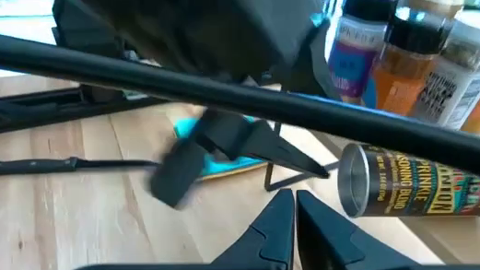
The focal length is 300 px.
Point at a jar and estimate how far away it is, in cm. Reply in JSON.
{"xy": [414, 40], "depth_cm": 21.9}
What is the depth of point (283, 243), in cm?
6.6
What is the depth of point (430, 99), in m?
0.258
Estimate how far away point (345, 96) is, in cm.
29.1
